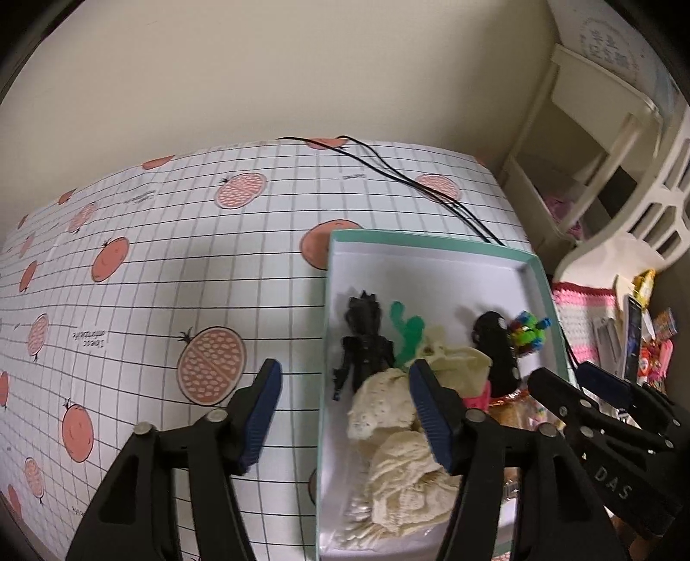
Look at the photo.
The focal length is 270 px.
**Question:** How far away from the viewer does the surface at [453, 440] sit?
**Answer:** Around 3 in.

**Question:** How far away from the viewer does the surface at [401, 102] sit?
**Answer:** Around 13 in.

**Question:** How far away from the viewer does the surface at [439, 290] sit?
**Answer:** Around 10 in.

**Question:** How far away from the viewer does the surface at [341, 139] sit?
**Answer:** Around 14 in.

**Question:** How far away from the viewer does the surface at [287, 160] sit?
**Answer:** Around 13 in.

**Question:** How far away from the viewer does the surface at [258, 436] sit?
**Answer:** Around 3 in.

